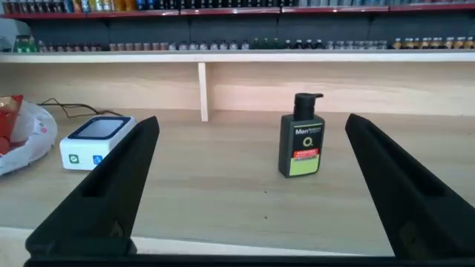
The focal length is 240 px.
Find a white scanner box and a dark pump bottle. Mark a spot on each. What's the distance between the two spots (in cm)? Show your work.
White scanner box: at (96, 139), depth ≈ 39.4 cm
Dark pump bottle: at (302, 139), depth ≈ 35.7 cm
Offset in the image plane ≈ 32.5 cm
Depth offset = 39.4 - 35.7 = 3.7 cm
Total distance = sqrt(offset in the image plane^2 + depth offset^2) = sqrt(32.5^2 + 3.7^2) = 32.7 cm
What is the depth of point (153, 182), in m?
0.36
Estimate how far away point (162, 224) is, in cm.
28.4
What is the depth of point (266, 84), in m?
0.64
